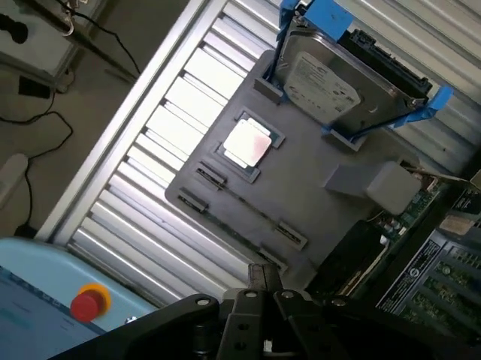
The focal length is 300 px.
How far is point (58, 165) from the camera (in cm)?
122.5
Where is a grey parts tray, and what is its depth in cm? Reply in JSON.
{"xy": [251, 181], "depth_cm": 32.6}
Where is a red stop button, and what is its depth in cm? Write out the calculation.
Location: (89, 304)
Opposite edges: (80, 294), (95, 317)
Span in the image = sqrt((95 - 80)^2 + (317 - 294)^2) = 27 px
Real span ≈ 2.8 cm
Depth = focal length * real span / span in the image = 300 * 2.8 / 27 = 31.1 cm
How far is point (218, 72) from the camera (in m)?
0.340
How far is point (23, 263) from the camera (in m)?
0.311
